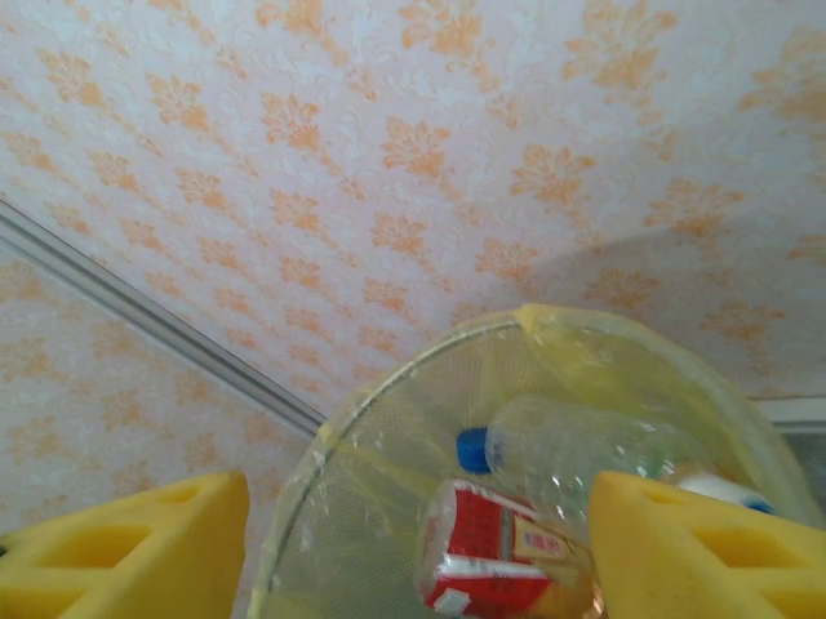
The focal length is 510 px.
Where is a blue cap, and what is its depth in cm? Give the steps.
Location: (471, 439)
Edge pixels: (471, 429), (474, 474)
Size in pixels = √((474 − 471)² + (474 − 429)²) = 45 px
Real size ≈ 2.8 cm
Distance = focal length × real size ÷ size in pixels = 510 × 2.8 ÷ 45 = 31.7 cm
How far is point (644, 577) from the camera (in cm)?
7.3
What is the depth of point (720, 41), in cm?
24.7
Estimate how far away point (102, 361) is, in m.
0.64
